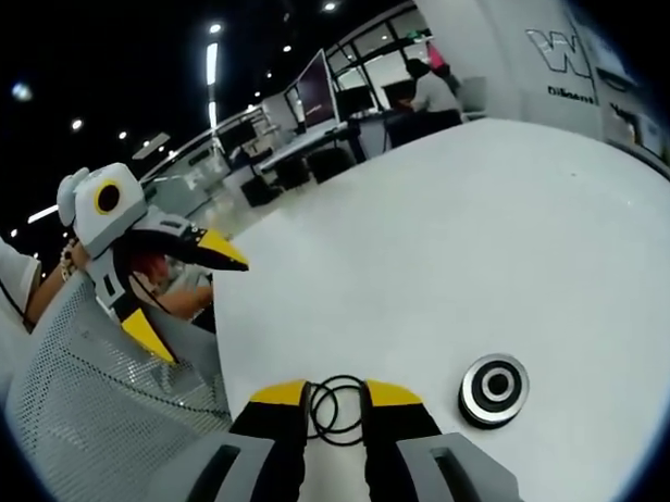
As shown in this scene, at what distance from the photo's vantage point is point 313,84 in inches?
22.67

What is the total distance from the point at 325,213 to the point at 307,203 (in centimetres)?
9.5

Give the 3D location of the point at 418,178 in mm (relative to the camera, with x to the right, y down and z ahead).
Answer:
(147, -131, 376)

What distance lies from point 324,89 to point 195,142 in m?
4.624

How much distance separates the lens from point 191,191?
3899mm

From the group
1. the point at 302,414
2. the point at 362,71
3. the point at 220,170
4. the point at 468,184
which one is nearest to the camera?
the point at 302,414

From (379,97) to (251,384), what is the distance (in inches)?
154.92

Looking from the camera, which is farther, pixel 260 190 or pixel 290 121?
pixel 290 121

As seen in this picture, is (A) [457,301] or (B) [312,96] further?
(B) [312,96]

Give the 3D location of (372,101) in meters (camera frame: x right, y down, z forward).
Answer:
(0.427, -1.742, 2.229)

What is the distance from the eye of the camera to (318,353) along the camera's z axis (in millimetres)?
170

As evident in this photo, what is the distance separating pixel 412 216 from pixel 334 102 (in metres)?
0.424

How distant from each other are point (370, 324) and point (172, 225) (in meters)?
0.195

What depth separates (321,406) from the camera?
0.430 feet

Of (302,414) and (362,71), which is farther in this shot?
(362,71)

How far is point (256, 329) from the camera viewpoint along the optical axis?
0.218 metres

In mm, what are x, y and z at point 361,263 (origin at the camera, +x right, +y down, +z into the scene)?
(28, 13, 243)

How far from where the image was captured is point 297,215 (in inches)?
16.88

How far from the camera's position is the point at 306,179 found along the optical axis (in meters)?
3.193

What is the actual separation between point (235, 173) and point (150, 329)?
3568 millimetres

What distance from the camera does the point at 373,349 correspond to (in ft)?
0.513

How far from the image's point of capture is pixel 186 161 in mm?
3687

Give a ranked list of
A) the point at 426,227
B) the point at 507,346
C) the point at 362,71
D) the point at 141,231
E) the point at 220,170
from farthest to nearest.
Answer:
the point at 220,170
the point at 362,71
the point at 426,227
the point at 141,231
the point at 507,346
